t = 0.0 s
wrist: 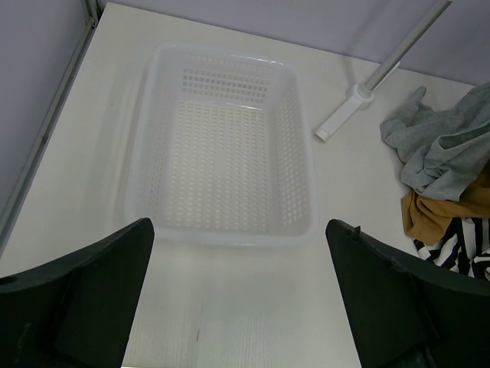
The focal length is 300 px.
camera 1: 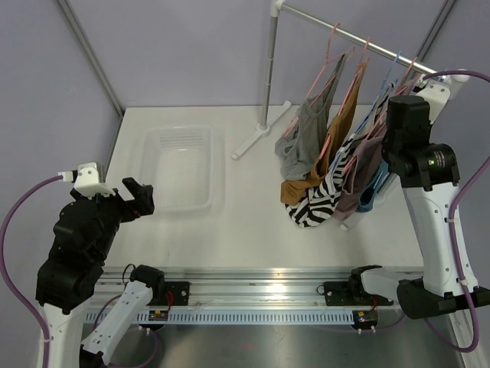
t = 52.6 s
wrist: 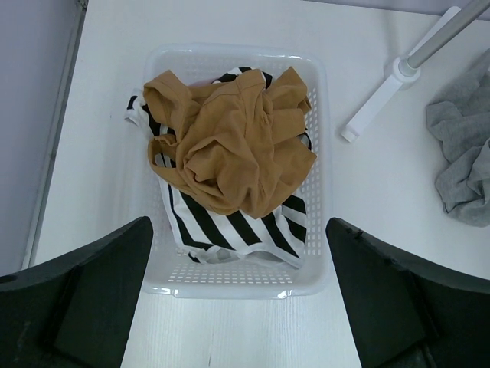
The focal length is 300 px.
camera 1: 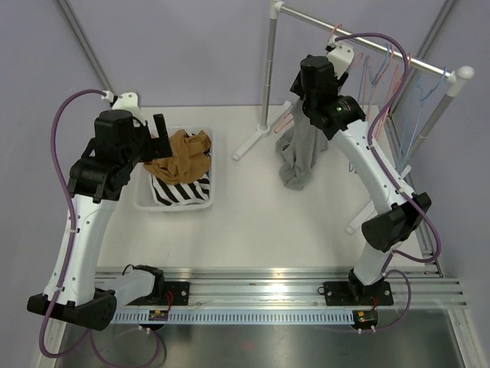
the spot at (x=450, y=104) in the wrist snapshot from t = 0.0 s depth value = 77.3 centimetres.
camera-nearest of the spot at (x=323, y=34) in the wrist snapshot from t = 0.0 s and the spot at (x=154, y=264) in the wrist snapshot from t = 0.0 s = The spot at (x=154, y=264) in the wrist snapshot from t = 0.0 s.
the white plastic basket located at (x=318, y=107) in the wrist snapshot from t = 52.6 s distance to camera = 43.4 centimetres.
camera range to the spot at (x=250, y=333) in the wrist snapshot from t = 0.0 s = 43.4 centimetres.
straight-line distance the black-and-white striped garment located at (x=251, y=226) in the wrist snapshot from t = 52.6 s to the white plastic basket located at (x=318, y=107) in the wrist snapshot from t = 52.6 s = 19.9 centimetres.
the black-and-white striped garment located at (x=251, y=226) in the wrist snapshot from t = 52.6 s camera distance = 43.0 centimetres.
